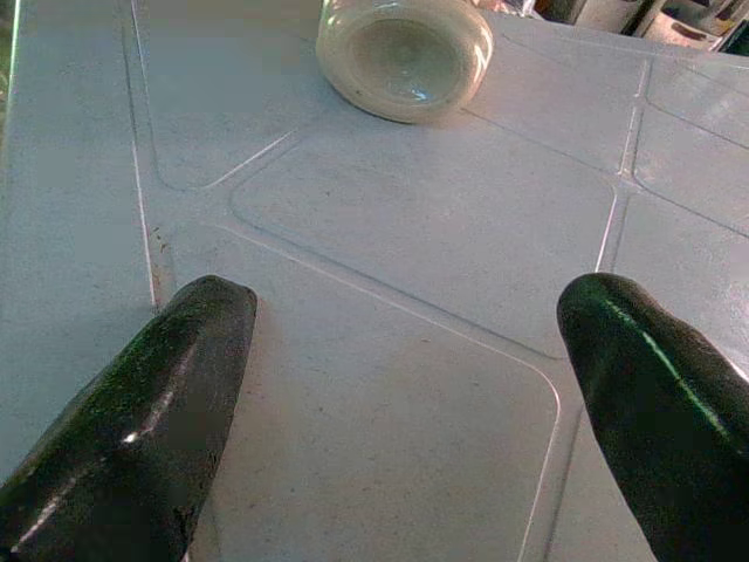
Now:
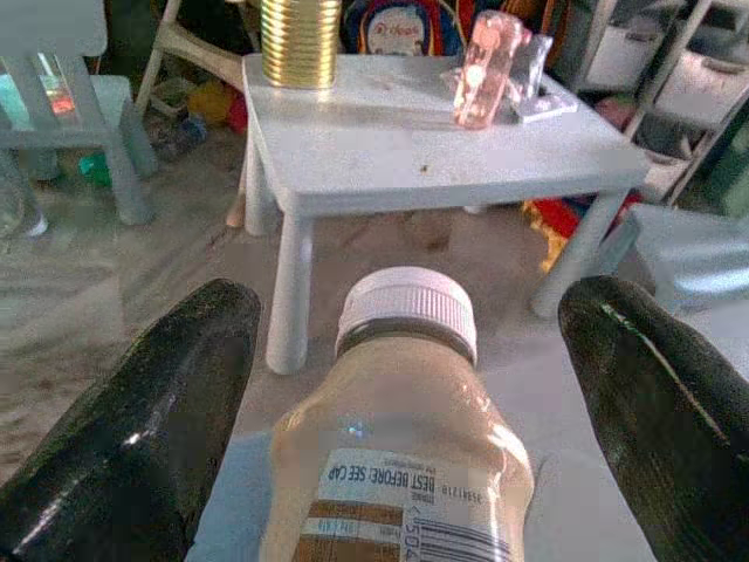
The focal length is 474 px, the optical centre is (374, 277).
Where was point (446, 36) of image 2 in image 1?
out of view
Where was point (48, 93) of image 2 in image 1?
out of view
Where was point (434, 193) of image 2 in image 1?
hidden
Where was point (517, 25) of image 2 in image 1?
out of view
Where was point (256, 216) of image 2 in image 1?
hidden
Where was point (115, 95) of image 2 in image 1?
out of view
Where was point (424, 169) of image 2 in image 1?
hidden
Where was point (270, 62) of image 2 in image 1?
out of view
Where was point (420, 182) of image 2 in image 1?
hidden
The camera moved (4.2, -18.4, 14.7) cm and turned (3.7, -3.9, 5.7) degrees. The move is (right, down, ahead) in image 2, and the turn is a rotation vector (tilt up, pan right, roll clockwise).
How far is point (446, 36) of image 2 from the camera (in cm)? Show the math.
In image 1: out of view, so can't triangulate
Estimated depth: about 120.8 cm
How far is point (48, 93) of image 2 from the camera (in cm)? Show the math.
In image 1: out of view, so can't triangulate
Estimated depth: about 102.2 cm
